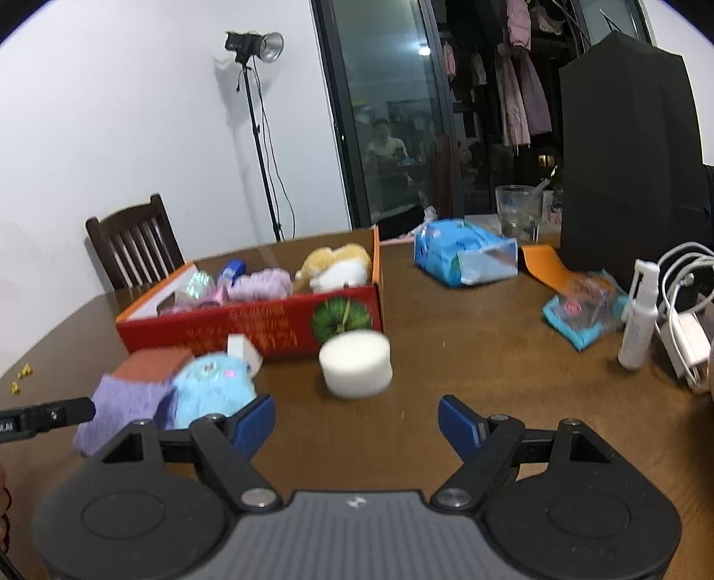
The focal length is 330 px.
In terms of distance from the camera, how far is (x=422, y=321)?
35.9 cm

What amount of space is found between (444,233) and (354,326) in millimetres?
221

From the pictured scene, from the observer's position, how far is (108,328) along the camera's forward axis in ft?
1.70

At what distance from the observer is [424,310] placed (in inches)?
14.86

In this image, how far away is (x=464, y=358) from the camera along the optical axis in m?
0.29

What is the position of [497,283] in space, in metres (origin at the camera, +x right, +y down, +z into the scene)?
(0.185, -0.052, 0.409)

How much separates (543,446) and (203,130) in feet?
5.96

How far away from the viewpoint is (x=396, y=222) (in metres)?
1.62

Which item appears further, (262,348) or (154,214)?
(154,214)

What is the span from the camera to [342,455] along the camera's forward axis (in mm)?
217

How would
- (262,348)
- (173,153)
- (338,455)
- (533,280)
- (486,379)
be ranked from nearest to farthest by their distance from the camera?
(338,455) < (486,379) < (262,348) < (533,280) < (173,153)

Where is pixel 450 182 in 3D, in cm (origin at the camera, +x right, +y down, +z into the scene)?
(41.1, -62.3, 134.5)

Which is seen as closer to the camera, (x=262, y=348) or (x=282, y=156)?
(x=262, y=348)

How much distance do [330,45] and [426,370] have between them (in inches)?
76.91

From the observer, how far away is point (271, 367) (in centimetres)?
32.4

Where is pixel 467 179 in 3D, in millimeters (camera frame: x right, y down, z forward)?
(1131, -1481, 3079)

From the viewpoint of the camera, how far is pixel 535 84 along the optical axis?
1994mm

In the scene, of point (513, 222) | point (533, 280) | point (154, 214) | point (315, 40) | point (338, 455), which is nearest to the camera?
point (338, 455)

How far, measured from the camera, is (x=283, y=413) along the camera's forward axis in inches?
10.35

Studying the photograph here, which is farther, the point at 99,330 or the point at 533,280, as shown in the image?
the point at 99,330

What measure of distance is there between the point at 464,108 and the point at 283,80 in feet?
6.30

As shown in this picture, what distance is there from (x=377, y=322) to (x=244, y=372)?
0.13 metres

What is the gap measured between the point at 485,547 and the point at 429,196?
206.4 centimetres
